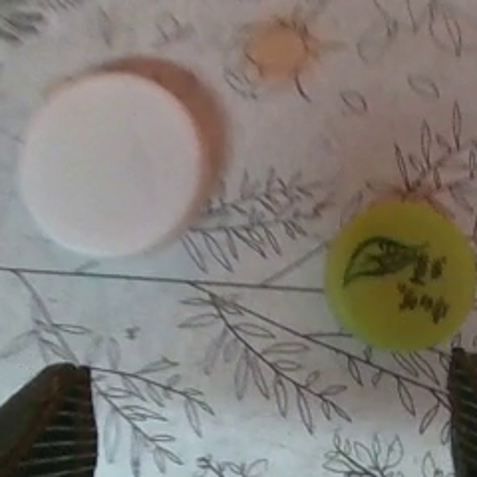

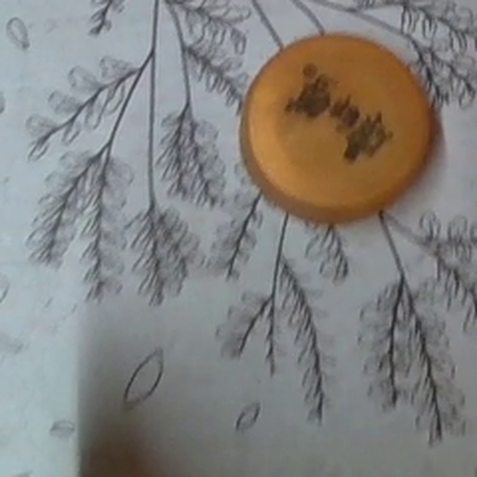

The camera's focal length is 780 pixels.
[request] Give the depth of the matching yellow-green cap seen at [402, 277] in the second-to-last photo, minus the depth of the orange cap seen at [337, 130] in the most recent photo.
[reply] 3.1 cm
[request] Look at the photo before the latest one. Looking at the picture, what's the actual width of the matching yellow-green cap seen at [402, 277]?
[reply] 2.9 cm
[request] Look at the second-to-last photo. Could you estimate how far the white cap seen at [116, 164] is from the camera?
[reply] 16.0 cm
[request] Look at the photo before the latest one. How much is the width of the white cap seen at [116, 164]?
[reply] 3.9 cm
